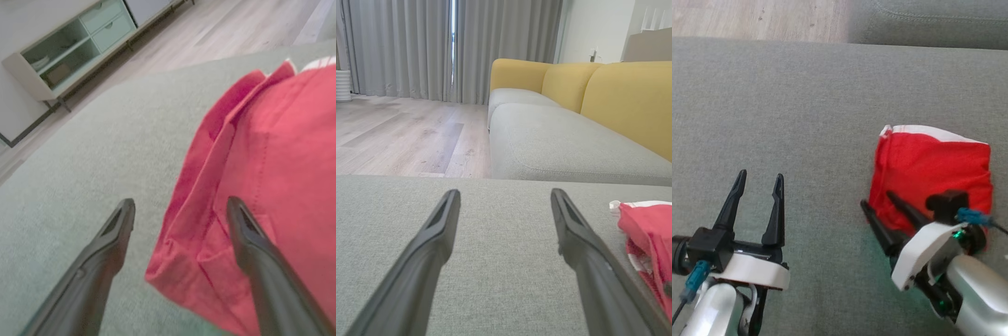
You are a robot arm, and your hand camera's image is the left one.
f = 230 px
Pick the nearer of point (205, 102) and point (131, 74). Point (205, 102).
Can you tell how far point (262, 140) is from the camera? About 0.098 metres.
Estimate depth: point (23, 86). About 1.883 metres.
What distance is point (9, 129) from the camera at? About 1.870 metres.
How far away does point (307, 184) sit from the point where this was shot? About 0.081 metres.
